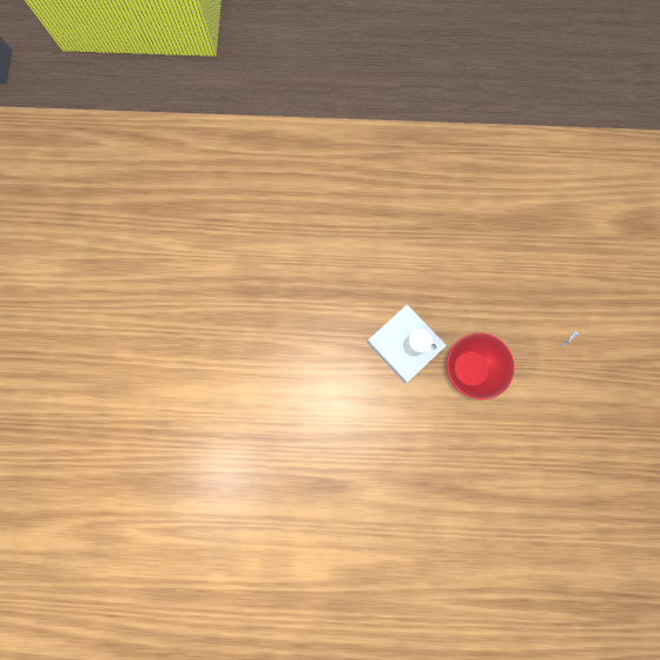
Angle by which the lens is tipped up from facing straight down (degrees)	10
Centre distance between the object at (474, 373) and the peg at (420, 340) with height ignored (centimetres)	8.7
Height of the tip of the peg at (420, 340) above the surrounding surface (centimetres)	4.8
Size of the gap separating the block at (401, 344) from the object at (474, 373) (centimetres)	0.7
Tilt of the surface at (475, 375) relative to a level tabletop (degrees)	0
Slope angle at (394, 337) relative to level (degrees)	0
